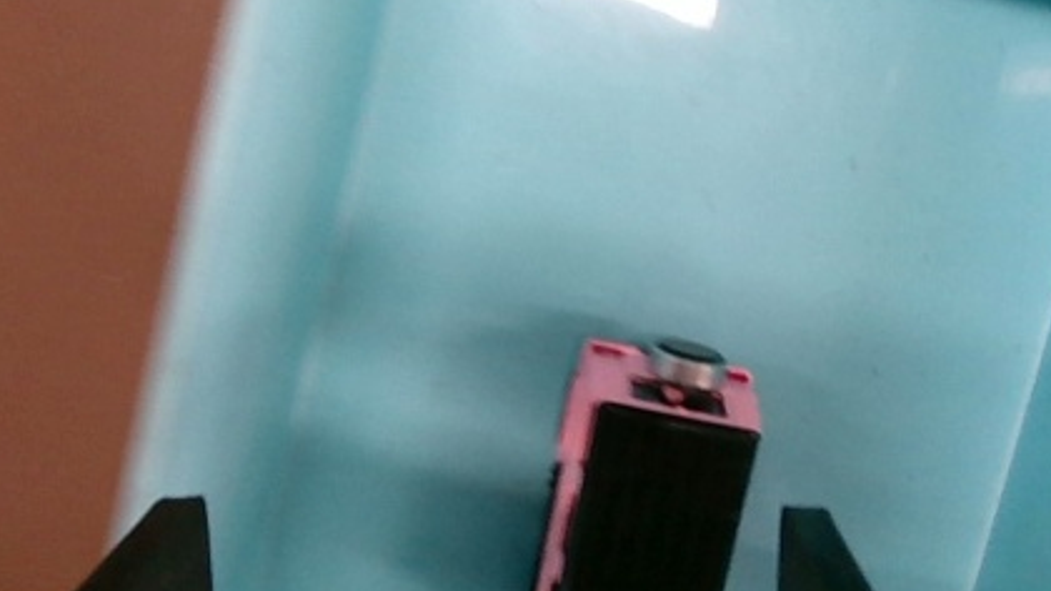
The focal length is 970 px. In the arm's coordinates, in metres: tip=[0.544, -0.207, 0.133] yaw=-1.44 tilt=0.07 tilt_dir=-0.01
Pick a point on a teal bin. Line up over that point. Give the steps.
Teal bin: at (929, 91)
Spot straight below the gripper: (523, 353)
Error right in the picture ≈ 0.123 m
Error up in the picture ≈ 0.079 m
Picture right, in the arm's axes = (cos(yaw), sin(yaw)) = (cos(-1.44), sin(-1.44)) = (0.130, -0.991)
Picture up, in the arm's axes = (-sin(yaw), cos(yaw)) = (0.991, 0.130)
Move = error right × picture right + error up × picture up = 0.123 × (0.130, -0.991) + 0.079 × (0.991, 0.130) = (0.094, -0.112) m
Goal = tip + move = (0.544, -0.207) + (0.094, -0.112) = (0.638, -0.319) m
Length of the move = √(0.094² + (-0.112)²) = 0.146 m
Lined up before moving (within 0.02 m)? 0.146 ≥ 0.02, so no
